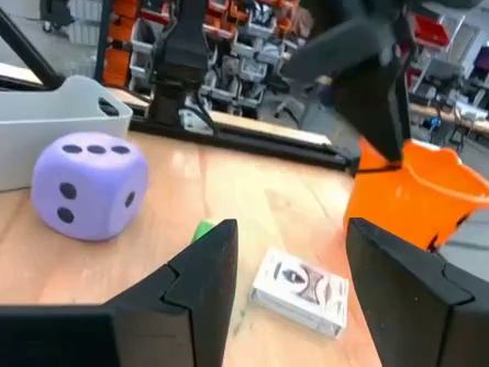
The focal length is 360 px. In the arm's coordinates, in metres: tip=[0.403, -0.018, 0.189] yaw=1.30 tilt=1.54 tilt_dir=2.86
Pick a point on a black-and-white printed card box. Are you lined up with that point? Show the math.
Black-and-white printed card box: at (297, 289)
Going straight down, the gripper lands: below the image
Gap right in the image ≈ 0.074 m
Gap up in the image ≈ 0.176 m
Image right, in the arm's axes = (cos(yaw), sin(yaw)) = (cos(1.30), sin(1.30)) = (0.267, 0.964)
Image up, in the arm's axes = (-sin(yaw), cos(yaw)) = (-0.964, 0.267)
Move = gap right × image right + gap up × image up = 0.074 × (0.267, 0.964) + 0.176 × (-0.964, 0.267) = (-0.150, 0.118) m
New position = tip + move = (0.403, -0.018) + (-0.150, 0.118) = (0.253, 0.100) m
Length of the move = √((-0.150)² + 0.118²) = 0.191 m
Lined up (within 0.02 m)? 0.191 ≥ 0.02, so no
